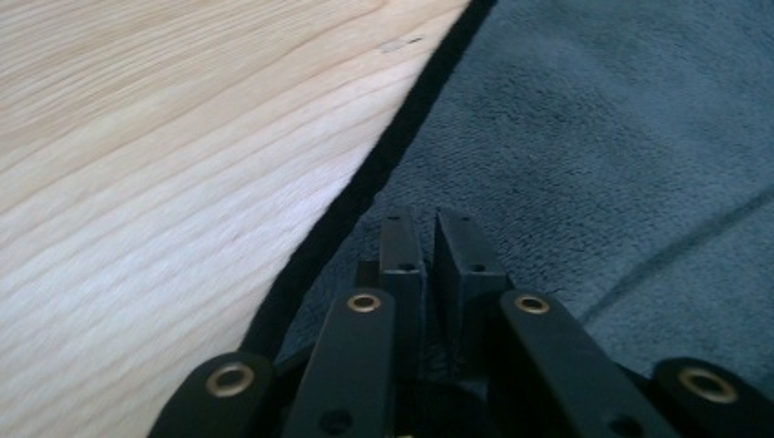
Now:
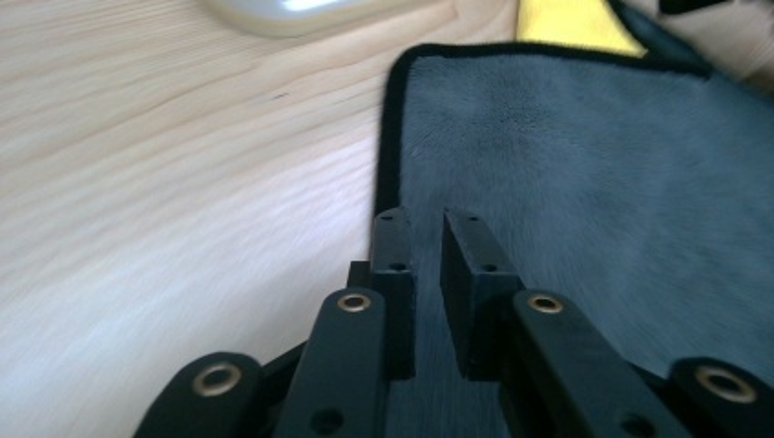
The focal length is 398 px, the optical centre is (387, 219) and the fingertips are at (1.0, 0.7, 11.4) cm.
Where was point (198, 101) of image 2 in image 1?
[329, 47]
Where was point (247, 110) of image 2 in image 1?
[382, 57]
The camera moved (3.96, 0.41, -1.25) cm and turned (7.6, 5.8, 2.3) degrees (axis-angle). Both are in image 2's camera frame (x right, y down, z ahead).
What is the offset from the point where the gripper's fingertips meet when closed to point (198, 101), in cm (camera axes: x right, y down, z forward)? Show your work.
In image 1: (329, 47)
Lens distortion: small
Without the rotation = (329, 47) rotated by (-7.6, -5.8, -2.3) degrees = (285, 107)
Disparity in x = 285 - 198 = 87 px
Pixels from centre = 285 - 387 = -102 px
Depth = (focal length * move right - pixels from centre * move ahead) / disparity = (398 * 3.96 - (-102) * (-1.25)) / 87 = (1576.08 - 127.5) / 87 = 1448.58 / 87 = 16.7 cm
Right of the camera = (x - centre x) * depth / focal length = (198 - 387) * 16.7 / 398 = -7.9 cm
Down from the camera = (y - centre y) * depth / focal length = (101 - 219) * 16.7 / 398 = -5.0 cm
From the fingertips = (right, down, depth) - fingertips = (-7.9, -5.0, 16.7) - (1.0, 0.7, 11.4) = (-8.9, -5.7, 5.3) cm
Would the fingertips close on that exact spot? no
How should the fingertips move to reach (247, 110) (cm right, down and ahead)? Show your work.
In image 1: (382, 57)
Lens distortion: small
Without the rotation = (382, 57) rotated by (-7.6, -5.8, -2.3) degrees = (337, 116)
Disparity in x = 337 - 247 = 90 px
Pixels from centre = 337 - 387 = -50 px
Depth = (focal length * move right - pixels from centre * move ahead) / disparity = (398 * 3.96 - (-50) * (-1.25)) / 90 = (1576.08 - 62.5) / 90 = 1513.58 / 90 = 16.8 cm
Right of the camera = (x - centre x) * depth / focal length = (247 - 387) * 16.8 / 398 = -5.9 cm
Down from the camera = (y - centre y) * depth / focal length = (110 - 219) * 16.8 / 398 = -4.6 cm
From the fingertips = (right, down, depth) - fingertips = (-5.9, -4.6, 16.8) - (1.0, 0.7, 11.4) = (-6.9, -5.3, 5.4) cm
Would the fingertips close on that exact spot? no
